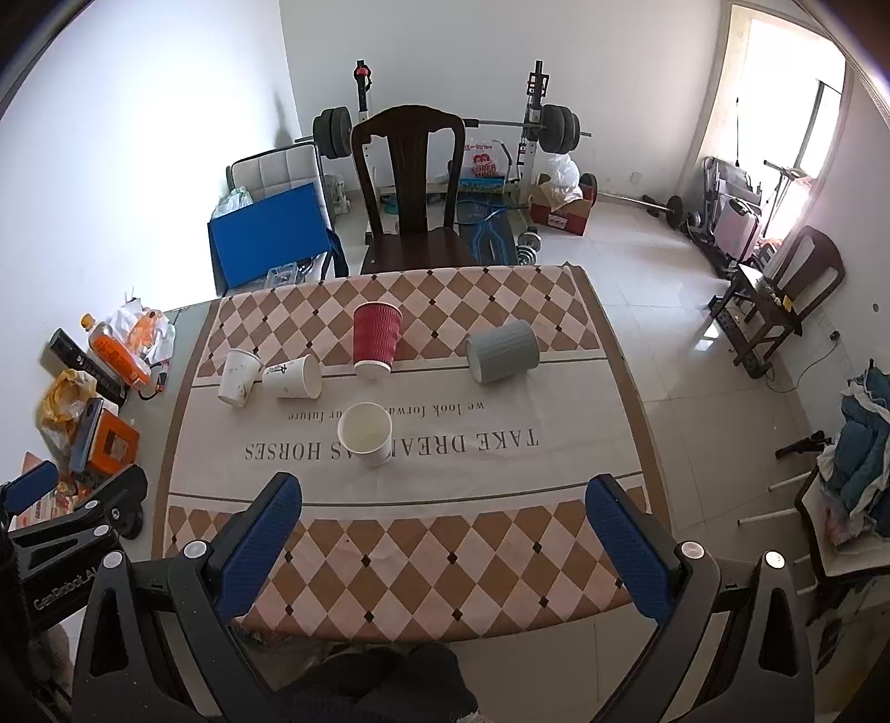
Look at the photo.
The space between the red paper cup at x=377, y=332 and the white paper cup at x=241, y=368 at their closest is 192mm.
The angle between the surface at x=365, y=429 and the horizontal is 30 deg.
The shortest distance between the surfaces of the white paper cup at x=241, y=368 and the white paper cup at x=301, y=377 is 36mm.
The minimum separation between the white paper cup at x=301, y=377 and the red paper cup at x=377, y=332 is 71mm.
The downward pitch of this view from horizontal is 55 deg.
